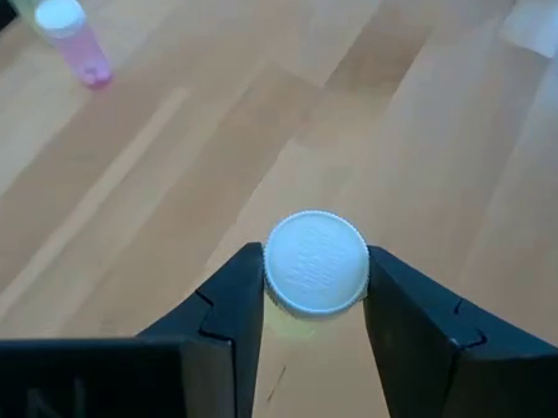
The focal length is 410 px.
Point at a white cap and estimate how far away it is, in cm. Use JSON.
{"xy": [316, 250], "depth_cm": 9.9}
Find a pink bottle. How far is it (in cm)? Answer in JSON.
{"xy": [60, 20], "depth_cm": 24.7}
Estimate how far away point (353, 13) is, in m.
0.334
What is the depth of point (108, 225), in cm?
26.3
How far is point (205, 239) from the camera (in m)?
0.261
